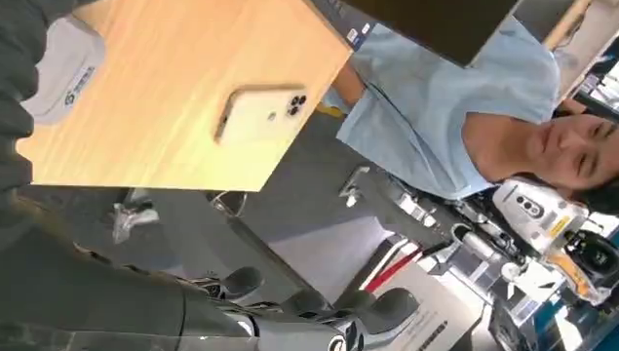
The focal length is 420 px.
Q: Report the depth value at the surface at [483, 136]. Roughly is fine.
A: about 33 in
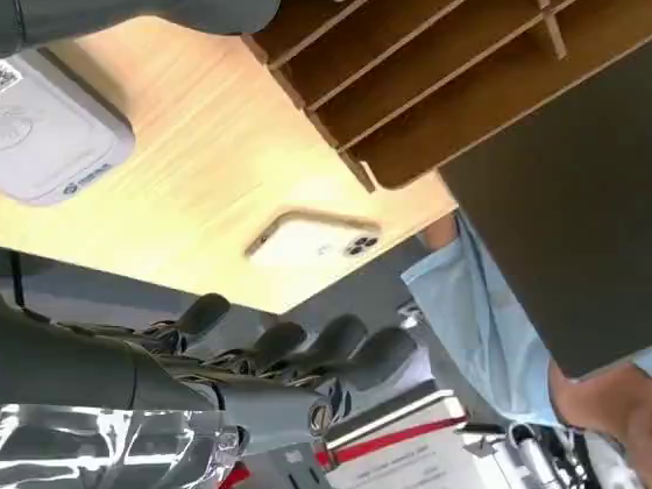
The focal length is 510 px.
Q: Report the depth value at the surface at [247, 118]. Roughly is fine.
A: about 14 in
